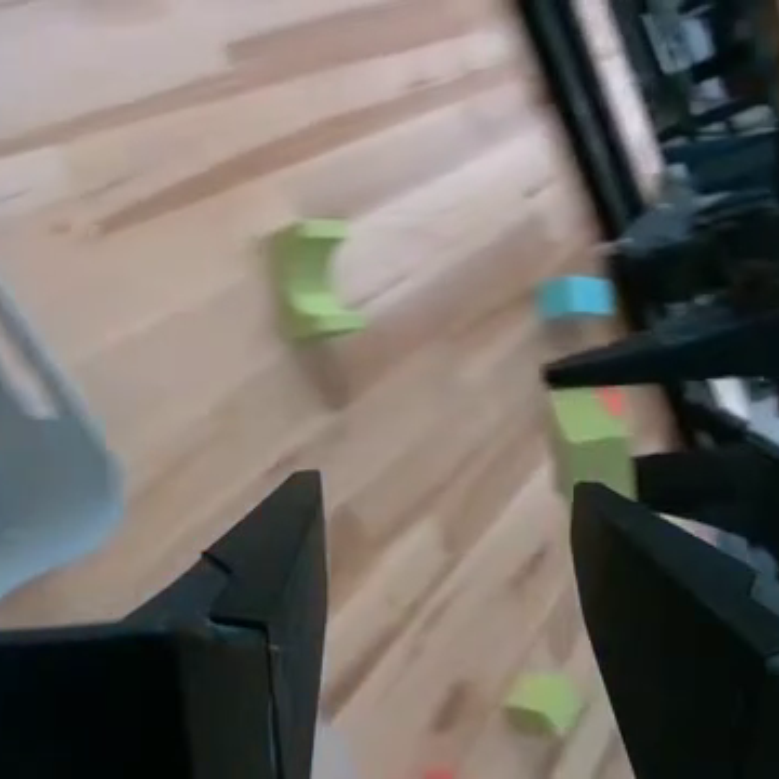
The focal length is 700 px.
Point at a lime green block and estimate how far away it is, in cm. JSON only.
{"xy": [314, 314], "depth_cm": 37.2}
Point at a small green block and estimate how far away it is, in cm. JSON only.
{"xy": [539, 704], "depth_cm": 46.3}
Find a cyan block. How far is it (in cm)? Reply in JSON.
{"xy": [574, 295], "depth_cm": 55.1}
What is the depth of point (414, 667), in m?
0.419
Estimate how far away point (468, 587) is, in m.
0.463
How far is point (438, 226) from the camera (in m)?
0.490
